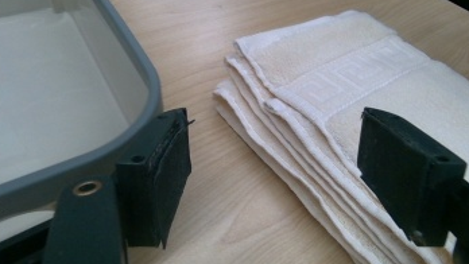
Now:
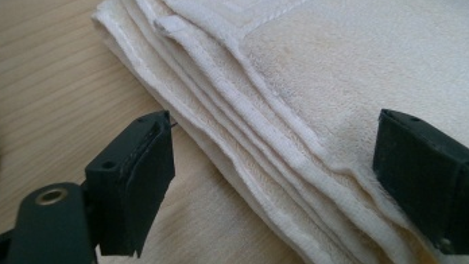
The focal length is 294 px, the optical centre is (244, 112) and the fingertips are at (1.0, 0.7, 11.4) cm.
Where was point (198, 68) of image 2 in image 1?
[297, 137]
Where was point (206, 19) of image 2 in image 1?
[301, 105]
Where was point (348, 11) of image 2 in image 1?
[392, 105]
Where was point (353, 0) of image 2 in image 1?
[395, 97]
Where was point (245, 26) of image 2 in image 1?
[328, 112]
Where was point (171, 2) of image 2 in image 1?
[273, 89]
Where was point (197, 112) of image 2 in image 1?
[292, 165]
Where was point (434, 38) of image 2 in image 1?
[451, 128]
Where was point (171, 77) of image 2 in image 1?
[272, 139]
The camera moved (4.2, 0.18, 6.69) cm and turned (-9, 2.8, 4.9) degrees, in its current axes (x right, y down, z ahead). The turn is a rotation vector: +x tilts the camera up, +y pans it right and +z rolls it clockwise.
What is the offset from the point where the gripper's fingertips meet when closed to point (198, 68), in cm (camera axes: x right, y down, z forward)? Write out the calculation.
In image 1: (297, 137)
Lens distortion: small
Without the rotation = (297, 137) rotated by (9, -2.8, -4.9) degrees = (282, 87)
Shift in x = 282 - 198 = 84 px
Pixels from centre = 282 - 244 = 38 px
Depth = (focal length × move right - pixels from centre × move ahead) / shift = (294 × 4.2 - 38 × 6.69) / 84 = (1234.8 - 254.22) / 84 = 980.58 / 84 = 11.7 cm
Right of the camera = (x - centre x) × depth / focal length = (198 - 244) × 11.7 / 294 = -1.8 cm
Down from the camera = (y - centre y) × depth / focal length = (68 - 112) × 11.7 / 294 = -1.8 cm
Offset = (right, down, depth) - fingertips = (-1.8, -1.8, 11.7) - (1.0, 0.7, 11.4) = (-2.8, -2.5, 0.3) cm
Between the fingers? no
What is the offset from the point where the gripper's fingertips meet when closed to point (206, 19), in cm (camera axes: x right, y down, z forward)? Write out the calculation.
In image 1: (301, 105)
Lens distortion: small
Without the rotation = (301, 105) rotated by (9, -2.8, -4.9) degrees = (284, 54)
Shift in x = 284 - 206 = 78 px
Pixels from centre = 284 - 244 = 40 px
Depth = (focal length × move right - pixels from centre × move ahead) / shift = (294 × 4.2 - 40 × 6.69) / 78 = (1234.8 - 267.6) / 78 = 967.2 / 78 = 12.4 cm
Right of the camera = (x - centre x) × depth / focal length = (206 - 244) × 12.4 / 294 = -1.6 cm
Down from the camera = (y - centre y) × depth / focal length = (19 - 112) × 12.4 / 294 = -3.9 cm
Offset = (right, down, depth) - fingertips = (-1.6, -3.9, 12.4) - (1.0, 0.7, 11.4) = (-2.6, -4.6, 1.0) cm
Between the fingers? no
